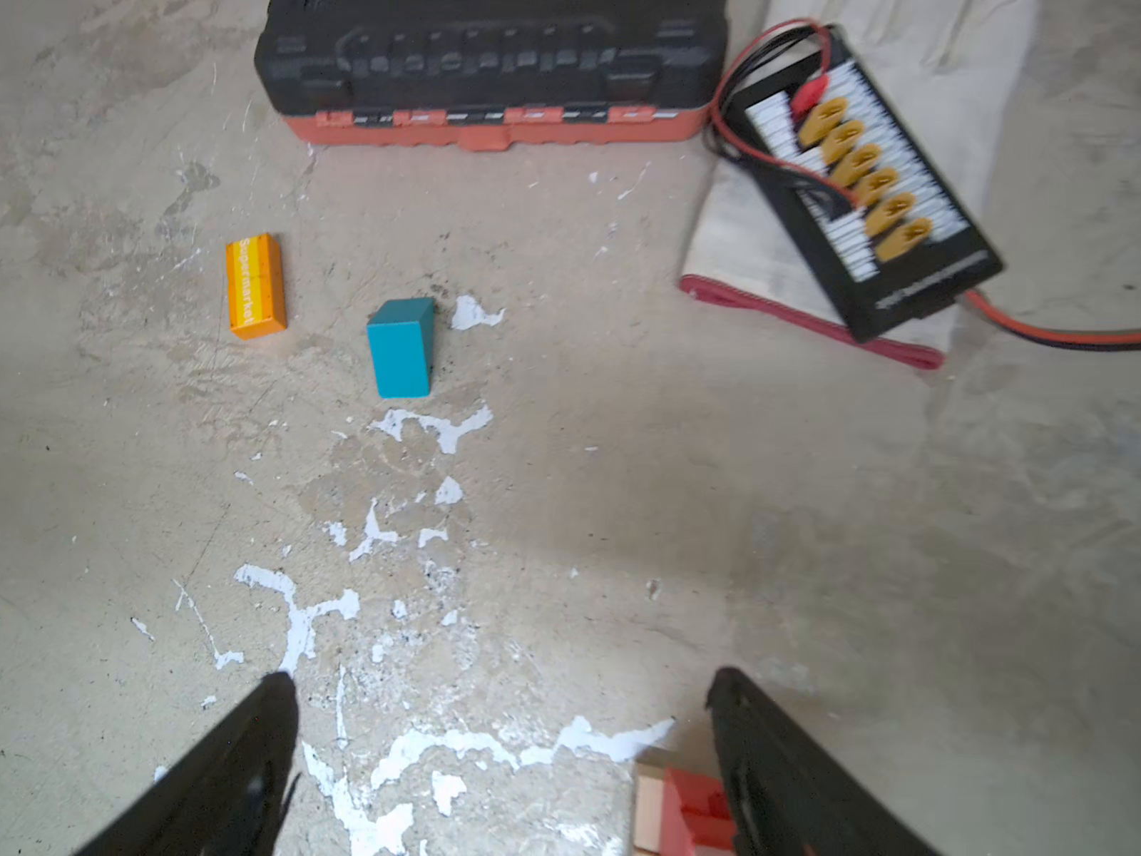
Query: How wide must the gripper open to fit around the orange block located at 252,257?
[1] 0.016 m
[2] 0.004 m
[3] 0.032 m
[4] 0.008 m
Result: 3
